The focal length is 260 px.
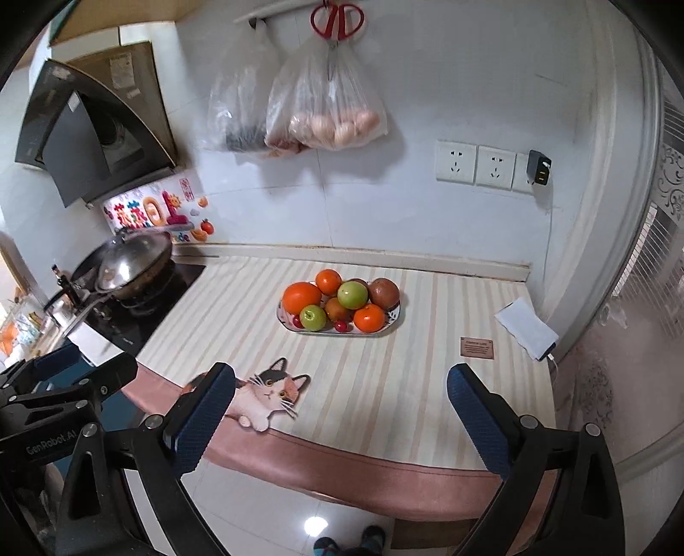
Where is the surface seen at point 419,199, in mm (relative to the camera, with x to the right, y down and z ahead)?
(182, -210, 562)

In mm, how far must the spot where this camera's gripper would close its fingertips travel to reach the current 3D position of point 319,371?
390

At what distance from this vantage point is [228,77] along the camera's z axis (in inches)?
13.83

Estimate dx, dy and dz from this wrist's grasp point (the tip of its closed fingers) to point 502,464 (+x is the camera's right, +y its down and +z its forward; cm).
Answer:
(5.1, 2.0, -6.9)

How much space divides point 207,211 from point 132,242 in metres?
0.28

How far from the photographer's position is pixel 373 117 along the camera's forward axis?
401mm

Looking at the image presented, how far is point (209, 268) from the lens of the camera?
0.82 m

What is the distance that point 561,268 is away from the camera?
0.44 m

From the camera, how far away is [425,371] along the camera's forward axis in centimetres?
46.7

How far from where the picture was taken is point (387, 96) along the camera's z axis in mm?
414

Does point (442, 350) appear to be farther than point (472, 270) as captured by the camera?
No

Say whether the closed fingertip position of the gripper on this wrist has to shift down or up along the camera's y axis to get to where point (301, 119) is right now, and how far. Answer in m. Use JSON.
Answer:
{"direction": "up", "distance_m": 0.357}

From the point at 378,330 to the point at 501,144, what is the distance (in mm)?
471

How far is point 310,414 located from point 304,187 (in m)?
0.51

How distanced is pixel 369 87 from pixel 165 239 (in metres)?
0.72

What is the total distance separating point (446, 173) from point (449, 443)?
52.3 centimetres

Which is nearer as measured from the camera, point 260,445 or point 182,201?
point 260,445

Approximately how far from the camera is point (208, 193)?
70.0 centimetres

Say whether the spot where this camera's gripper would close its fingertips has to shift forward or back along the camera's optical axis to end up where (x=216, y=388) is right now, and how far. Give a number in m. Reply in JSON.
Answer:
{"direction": "back", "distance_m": 0.035}

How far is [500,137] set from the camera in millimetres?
397

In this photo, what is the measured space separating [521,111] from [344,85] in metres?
0.35

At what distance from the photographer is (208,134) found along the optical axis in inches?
16.65

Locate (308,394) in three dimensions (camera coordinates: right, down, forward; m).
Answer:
(-0.059, 0.191, 0.464)

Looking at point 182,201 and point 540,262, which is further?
point 182,201

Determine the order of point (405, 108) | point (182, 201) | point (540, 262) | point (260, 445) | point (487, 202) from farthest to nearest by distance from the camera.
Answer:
point (182, 201) → point (540, 262) → point (487, 202) → point (405, 108) → point (260, 445)

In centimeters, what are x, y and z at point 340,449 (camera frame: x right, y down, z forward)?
(0.0, 25.9, 37.9)

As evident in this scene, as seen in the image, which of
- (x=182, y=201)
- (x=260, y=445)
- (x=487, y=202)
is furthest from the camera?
(x=182, y=201)
